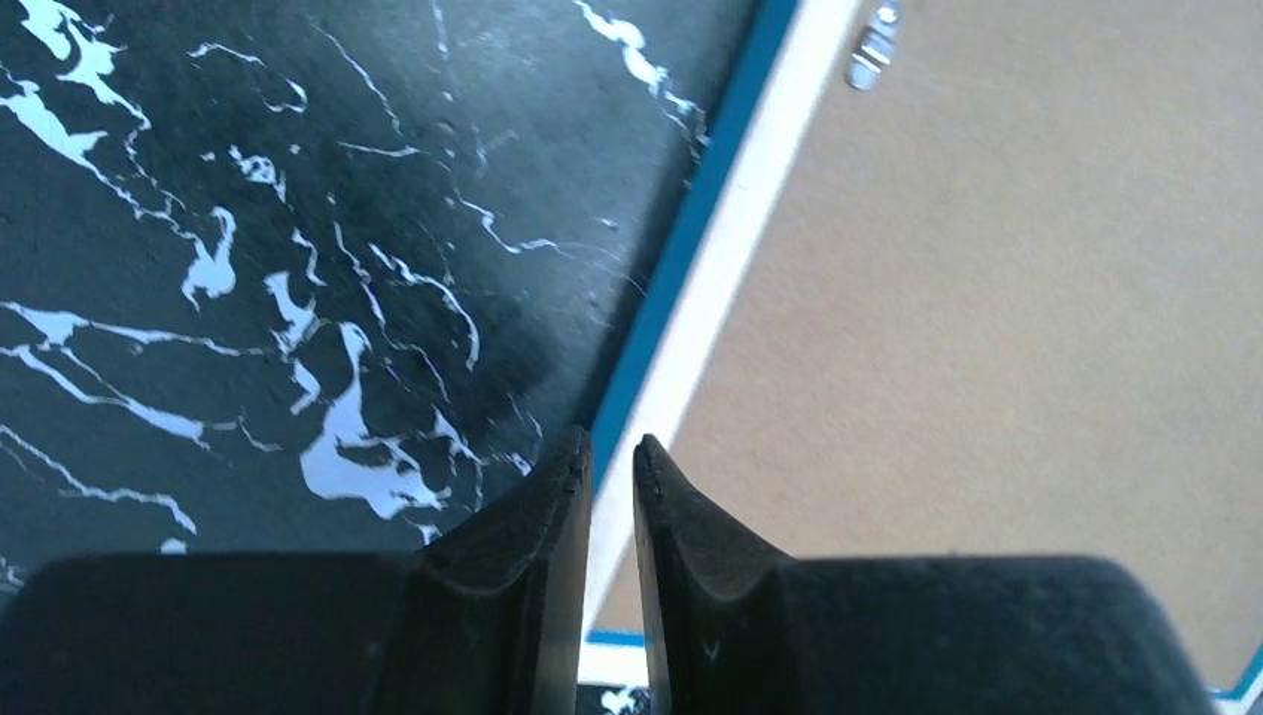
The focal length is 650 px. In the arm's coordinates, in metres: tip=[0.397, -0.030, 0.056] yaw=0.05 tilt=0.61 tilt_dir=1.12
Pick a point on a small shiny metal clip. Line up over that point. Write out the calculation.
Small shiny metal clip: at (875, 48)
Where the gripper would land: (566, 380)
Offset right in the picture ≈ 0.082 m
Offset up in the picture ≈ 0.088 m
Picture right, in the arm's axes = (cos(yaw), sin(yaw)) = (cos(0.05), sin(0.05)) = (0.999, 0.050)
Picture up, in the arm's axes = (-sin(yaw), cos(yaw)) = (-0.050, 0.999)
Move = offset right × picture right + offset up × picture up = 0.082 × (0.999, 0.050) + 0.088 × (-0.050, 0.999) = (0.078, 0.092) m
Target = tip + move = (0.397, -0.030) + (0.078, 0.092) = (0.475, 0.062) m
Distance to move = √(0.078² + 0.092²) = 0.121 m
Lined up before moving (within 0.02 m)? 0.121 ≥ 0.02, so no
